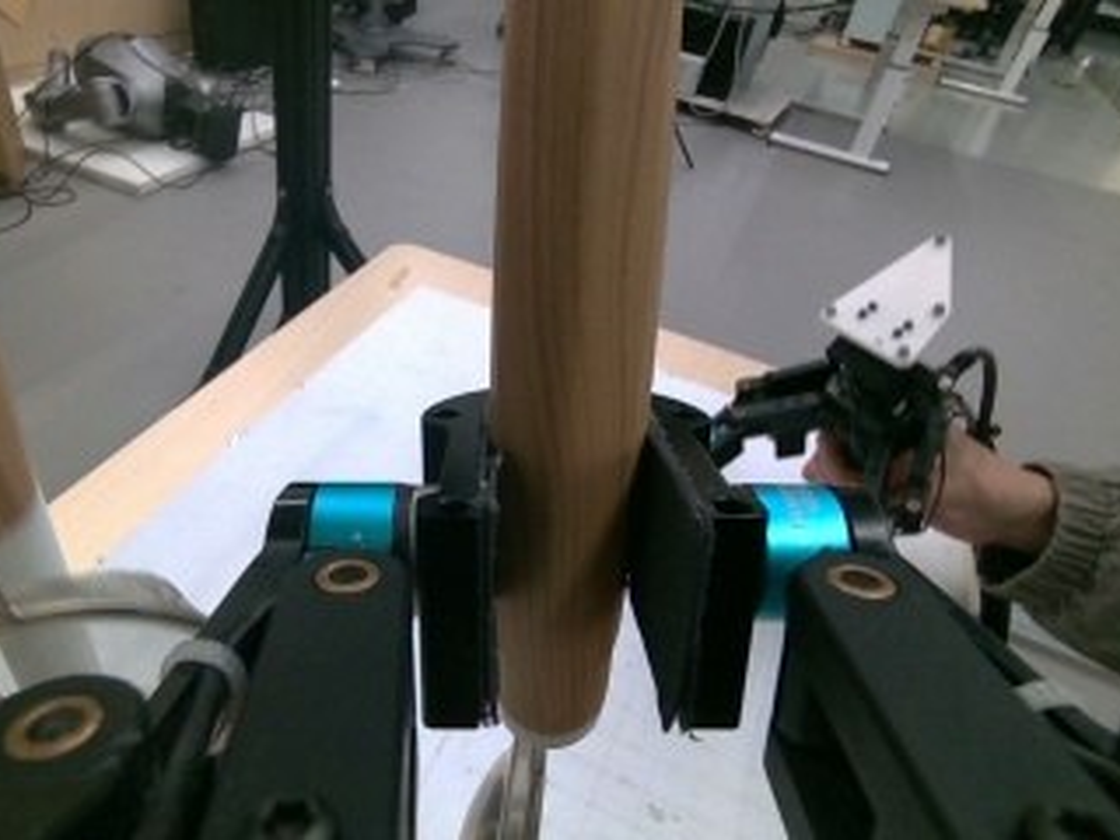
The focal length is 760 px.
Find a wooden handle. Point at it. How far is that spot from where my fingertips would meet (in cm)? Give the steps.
Where the fingertips would meet: pixel (551, 469), depth ≈ 11.4 cm
Wooden handle: pixel (593, 47), depth ≈ 7.2 cm
Ahead = object depth − fingertip depth = 7.2 − 11.4 = -4.2 cm
Right of the fingertips ≈ 0.1 cm
Down from the fingertips ≈ -4.3 cm
Total distance = √(ahead² + right² + down²) = √((-4.2)² + 0.1² + (-4.3)²) = 6.0 cm
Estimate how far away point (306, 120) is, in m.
1.368
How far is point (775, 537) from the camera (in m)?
0.080
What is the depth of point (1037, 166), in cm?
340.6
